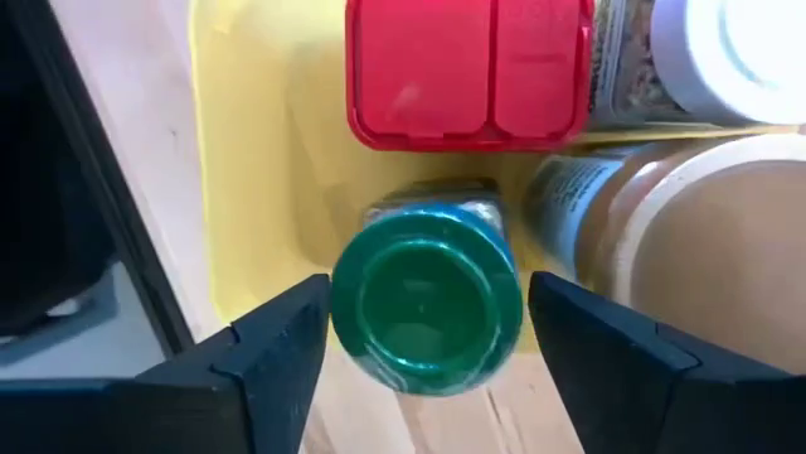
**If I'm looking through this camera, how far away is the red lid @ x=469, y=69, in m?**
0.111

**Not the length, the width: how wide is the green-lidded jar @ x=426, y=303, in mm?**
45

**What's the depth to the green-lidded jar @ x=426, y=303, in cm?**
9.6

